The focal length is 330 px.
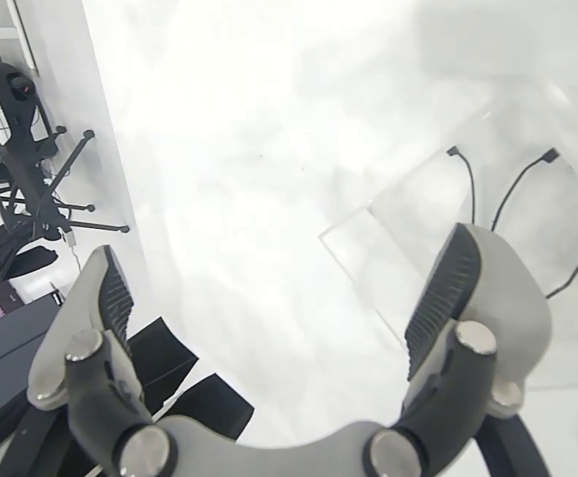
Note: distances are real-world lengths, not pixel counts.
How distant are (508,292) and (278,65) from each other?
0.151 meters

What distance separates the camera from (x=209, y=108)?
21.8cm

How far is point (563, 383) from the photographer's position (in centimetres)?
15.5

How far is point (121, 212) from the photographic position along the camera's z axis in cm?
209.2

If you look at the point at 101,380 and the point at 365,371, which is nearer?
the point at 101,380

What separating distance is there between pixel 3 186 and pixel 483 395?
116.11 inches

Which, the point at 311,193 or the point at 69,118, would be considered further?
the point at 69,118

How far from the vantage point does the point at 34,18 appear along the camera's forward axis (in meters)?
1.710

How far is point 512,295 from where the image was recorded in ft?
0.262

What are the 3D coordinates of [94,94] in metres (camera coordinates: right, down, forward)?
(-1.052, -0.777, 1.672)

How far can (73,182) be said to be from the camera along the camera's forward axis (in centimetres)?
238.4

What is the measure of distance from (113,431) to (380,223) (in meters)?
0.146

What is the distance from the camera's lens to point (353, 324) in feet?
0.730

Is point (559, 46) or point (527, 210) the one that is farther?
point (527, 210)

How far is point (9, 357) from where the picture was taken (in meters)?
3.553

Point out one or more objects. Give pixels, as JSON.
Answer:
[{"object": "clear sheet", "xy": [420, 216]}]

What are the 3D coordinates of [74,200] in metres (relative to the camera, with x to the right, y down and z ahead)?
(-1.734, -0.310, 2.532)

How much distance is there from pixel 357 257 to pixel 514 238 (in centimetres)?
7.7
